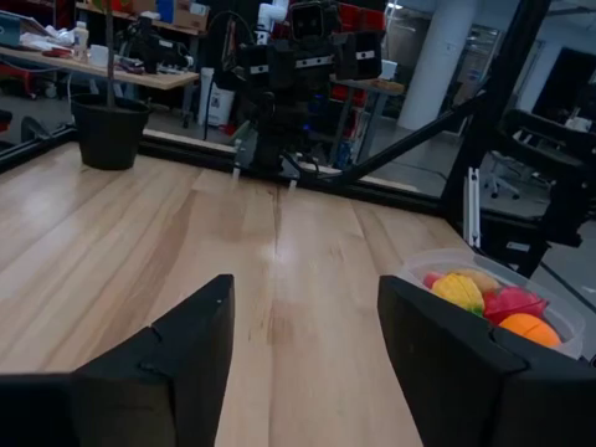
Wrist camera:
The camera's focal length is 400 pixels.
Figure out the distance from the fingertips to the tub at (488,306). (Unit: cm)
Roughly 40 centimetres.
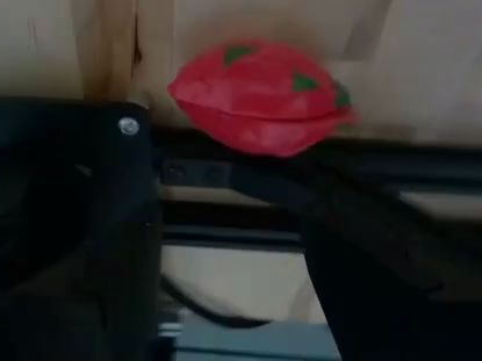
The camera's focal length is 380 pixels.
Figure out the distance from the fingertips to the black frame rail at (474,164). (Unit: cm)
Roughly 16 centimetres.
